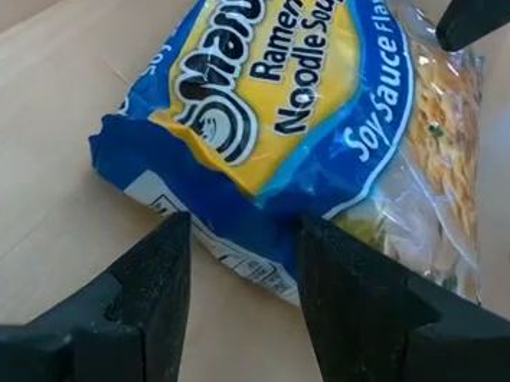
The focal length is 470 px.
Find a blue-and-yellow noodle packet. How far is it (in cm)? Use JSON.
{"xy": [297, 113], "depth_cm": 12.3}
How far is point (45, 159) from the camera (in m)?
0.119
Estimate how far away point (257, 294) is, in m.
0.127
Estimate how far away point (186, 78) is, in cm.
11.9
